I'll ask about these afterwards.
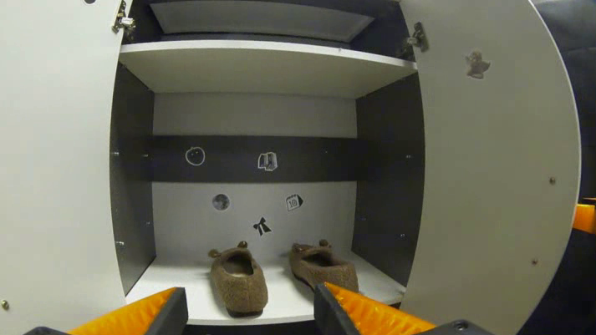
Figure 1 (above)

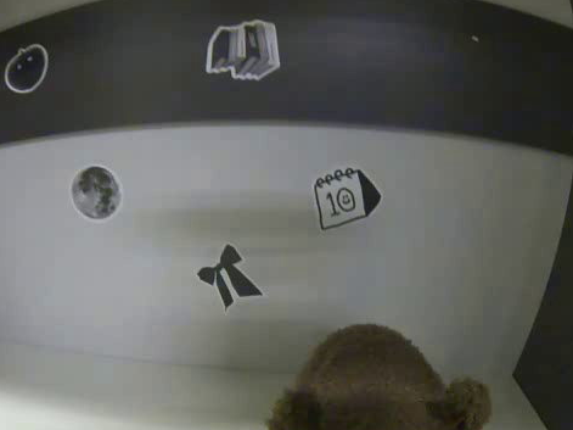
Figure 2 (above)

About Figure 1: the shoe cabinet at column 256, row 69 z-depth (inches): 17.3
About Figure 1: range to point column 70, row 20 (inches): 5.8
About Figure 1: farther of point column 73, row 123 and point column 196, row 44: point column 196, row 44
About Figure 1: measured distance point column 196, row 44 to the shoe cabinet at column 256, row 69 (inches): 5.1
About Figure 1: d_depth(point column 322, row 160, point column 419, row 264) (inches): 10.5
